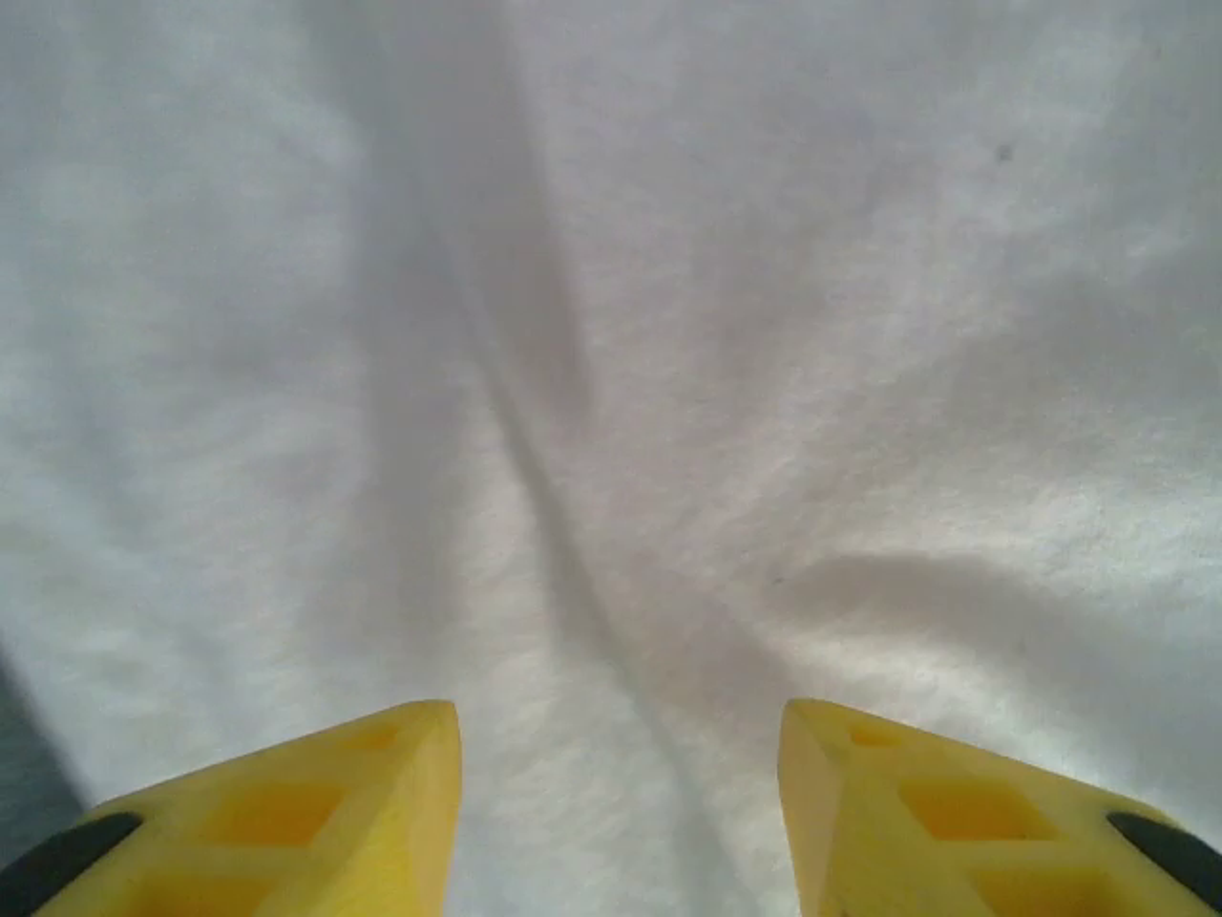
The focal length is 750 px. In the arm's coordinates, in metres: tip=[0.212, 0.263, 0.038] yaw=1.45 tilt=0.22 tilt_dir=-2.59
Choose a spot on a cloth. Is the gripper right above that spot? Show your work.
Cloth: pixel (631, 373)
Where the gripper would land: (641, 641)
Offset right in the image ≈ -0.001 m
Offset up in the image ≈ 0.041 m
Image right, in the arm's axes = (cos(yaw), sin(yaw)) = (cos(1.45), sin(1.45)) = (0.121, 0.993)
Image up, in the arm's axes = (-sin(yaw), cos(yaw)) = (-0.993, 0.121)
Move = offset right × image right + offset up × image up = -0.001 × (0.121, 0.993) + 0.041 × (-0.993, 0.121) = (-0.041, 0.004) m
Goal = tip + move = (0.212, 0.263) + (-0.041, 0.004) = (0.171, 0.267) m
Distance to move = √((-0.041)² + 0.004²) = 0.041 m
Lined up (within 0.02 m)? 0.041 ≥ 0.02, so no
